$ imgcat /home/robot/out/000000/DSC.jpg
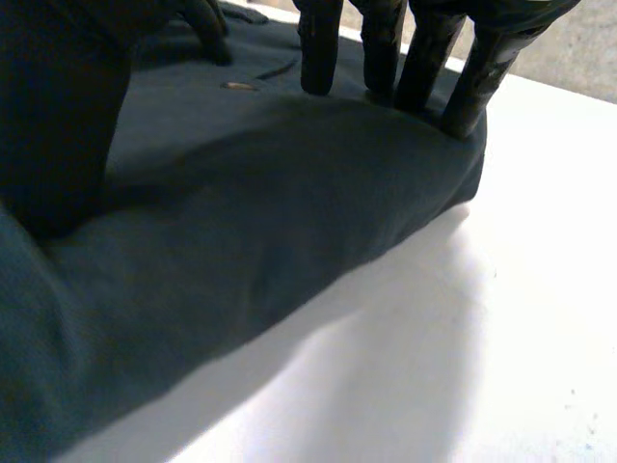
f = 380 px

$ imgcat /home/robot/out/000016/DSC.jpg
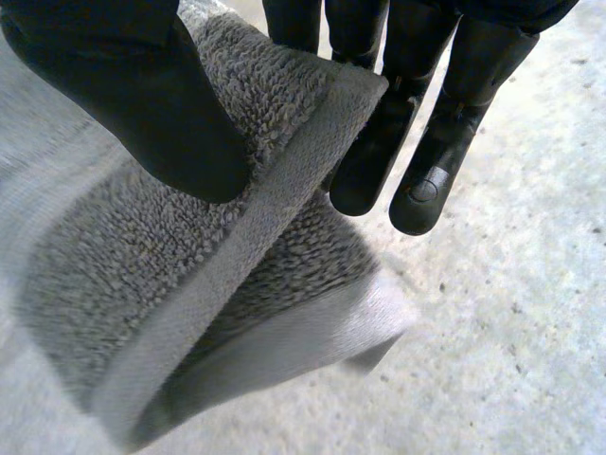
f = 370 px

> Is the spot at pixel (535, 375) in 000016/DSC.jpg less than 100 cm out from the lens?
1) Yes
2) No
1
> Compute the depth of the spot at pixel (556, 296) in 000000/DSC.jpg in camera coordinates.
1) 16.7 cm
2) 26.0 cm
1
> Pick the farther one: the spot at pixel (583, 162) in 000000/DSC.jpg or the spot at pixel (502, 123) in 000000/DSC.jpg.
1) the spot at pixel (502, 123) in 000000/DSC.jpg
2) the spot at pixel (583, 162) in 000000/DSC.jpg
1
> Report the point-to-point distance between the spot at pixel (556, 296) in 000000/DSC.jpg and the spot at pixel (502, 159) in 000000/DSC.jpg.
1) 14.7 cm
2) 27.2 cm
1
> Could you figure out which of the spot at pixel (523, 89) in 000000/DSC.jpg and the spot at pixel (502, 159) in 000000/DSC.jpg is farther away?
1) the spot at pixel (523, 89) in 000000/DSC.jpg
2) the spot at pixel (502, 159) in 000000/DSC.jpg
1
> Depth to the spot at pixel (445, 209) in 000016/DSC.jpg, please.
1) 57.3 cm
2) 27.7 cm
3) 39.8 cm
1
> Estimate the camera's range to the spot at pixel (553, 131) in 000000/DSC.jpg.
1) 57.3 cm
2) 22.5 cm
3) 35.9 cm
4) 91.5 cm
3
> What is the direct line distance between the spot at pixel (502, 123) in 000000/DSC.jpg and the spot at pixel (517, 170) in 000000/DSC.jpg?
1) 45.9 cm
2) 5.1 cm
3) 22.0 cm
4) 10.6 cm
4
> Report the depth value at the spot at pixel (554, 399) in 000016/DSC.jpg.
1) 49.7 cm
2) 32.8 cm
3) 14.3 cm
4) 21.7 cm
1
